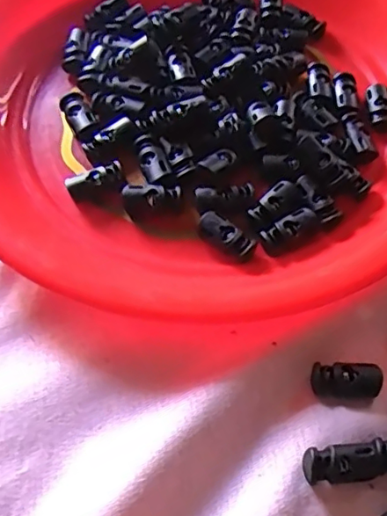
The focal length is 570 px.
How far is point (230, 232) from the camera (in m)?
0.253
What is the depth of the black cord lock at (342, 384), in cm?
22.9
